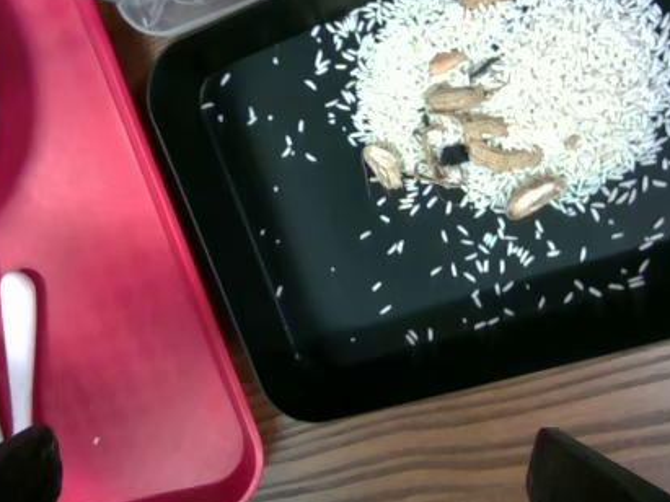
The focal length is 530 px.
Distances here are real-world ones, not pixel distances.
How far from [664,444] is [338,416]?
16.9 centimetres

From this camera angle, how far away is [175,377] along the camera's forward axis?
29.7cm

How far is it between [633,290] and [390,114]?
14.2 cm

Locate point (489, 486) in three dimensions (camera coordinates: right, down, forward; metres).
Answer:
(0.085, 0.130, 0.296)

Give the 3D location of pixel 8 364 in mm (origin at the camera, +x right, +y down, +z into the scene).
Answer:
(-195, 68, 300)

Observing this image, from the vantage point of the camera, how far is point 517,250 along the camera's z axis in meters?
0.26

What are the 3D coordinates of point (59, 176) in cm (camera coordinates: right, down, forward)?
(-14.9, -4.0, 27.5)

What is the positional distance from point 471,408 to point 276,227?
0.14 meters

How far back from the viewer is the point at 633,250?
256mm

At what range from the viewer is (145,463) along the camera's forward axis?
314 mm

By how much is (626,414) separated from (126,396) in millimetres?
273

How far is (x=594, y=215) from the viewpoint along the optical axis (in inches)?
9.97

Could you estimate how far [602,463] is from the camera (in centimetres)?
7.9

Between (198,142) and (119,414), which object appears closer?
(198,142)

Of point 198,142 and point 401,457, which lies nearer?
point 198,142

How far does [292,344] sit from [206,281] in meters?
0.06

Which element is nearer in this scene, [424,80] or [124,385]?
[424,80]

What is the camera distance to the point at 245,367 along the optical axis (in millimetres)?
288

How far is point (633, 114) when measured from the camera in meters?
0.24

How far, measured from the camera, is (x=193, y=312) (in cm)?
28.5

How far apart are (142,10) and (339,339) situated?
18.9cm
